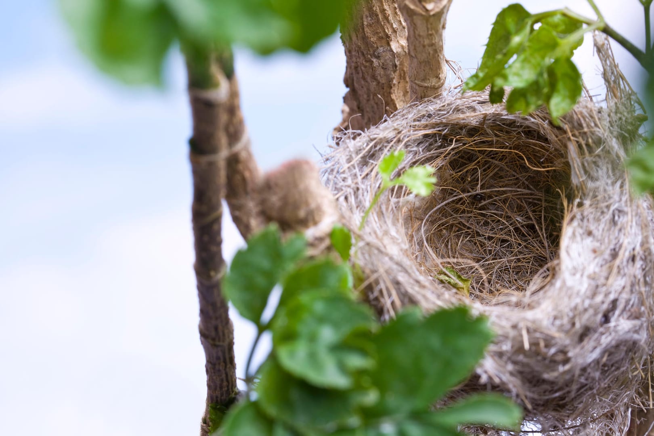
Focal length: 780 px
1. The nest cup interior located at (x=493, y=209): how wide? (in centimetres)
5.5cm
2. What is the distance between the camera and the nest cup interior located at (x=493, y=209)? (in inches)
10.0in
